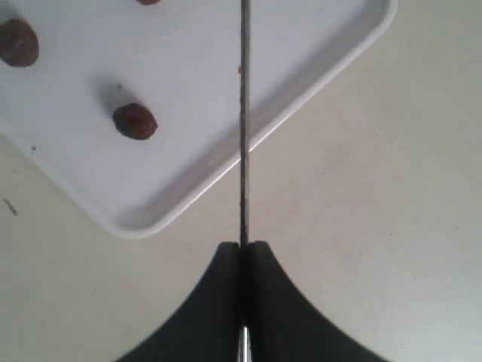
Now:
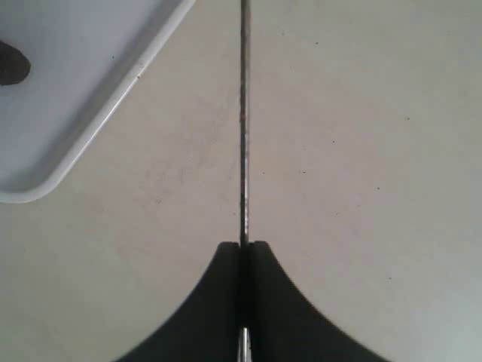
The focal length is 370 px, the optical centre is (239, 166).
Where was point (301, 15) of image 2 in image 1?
[400, 124]
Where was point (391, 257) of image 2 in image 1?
[411, 329]
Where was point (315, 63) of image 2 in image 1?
[399, 168]
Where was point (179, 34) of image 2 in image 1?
[291, 120]
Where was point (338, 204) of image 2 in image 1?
[383, 283]
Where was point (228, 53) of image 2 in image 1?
[328, 145]
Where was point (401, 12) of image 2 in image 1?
out of view
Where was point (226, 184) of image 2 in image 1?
[298, 251]
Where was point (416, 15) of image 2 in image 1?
out of view
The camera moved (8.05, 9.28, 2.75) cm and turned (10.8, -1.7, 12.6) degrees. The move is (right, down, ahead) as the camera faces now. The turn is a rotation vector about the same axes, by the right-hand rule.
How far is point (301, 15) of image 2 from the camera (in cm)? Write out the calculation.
In image 1: (400, 124)
Lens distortion: small
Corrected for the turn = (400, 124) rotated by (-10.8, 1.7, -12.6) degrees = (406, 158)
Parallax in y = 158 − 15 = 143 px
Pixels from centre = 158 − 166 = -8 px
Depth = (focal length × move down − pixels from centre × move ahead) ÷ parallax = (370 × 9.28 − (-8) × 2.75) ÷ 143 = (3433.6 − (-22)) ÷ 143 = 3455.6 ÷ 143 = 24.2 cm
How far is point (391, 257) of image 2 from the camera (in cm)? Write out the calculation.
In image 1: (411, 329)
Lens distortion: small
Corrected for the turn = (411, 329) rotated by (-10.8, 1.7, -12.6) degrees = (486, 374)
Parallax in y = 374 − 257 = 117 px
Pixels from centre = 374 − 166 = 208 px
Depth = (focal length × move down − pixels from centre × move ahead) ÷ parallax = (370 × 9.28 − 208 × 2.75) ÷ 117 = (3433.6 − 572) ÷ 117 = 2861.6 ÷ 117 = 24.5 cm
